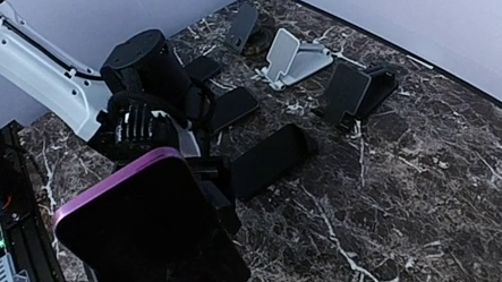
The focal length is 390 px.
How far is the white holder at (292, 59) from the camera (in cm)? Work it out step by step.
Actual size ≈ 9.1 cm
Edges: (267, 54), (313, 73)
Size in the image = √((313 − 267)² + (73 − 54)²) = 50 px
Distance from the camera = focal length × actual size ÷ size in the image = 390 × 9.1 ÷ 50 = 71.0 cm
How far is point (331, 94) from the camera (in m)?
0.61
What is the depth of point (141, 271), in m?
0.19
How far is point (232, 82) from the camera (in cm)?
73.5
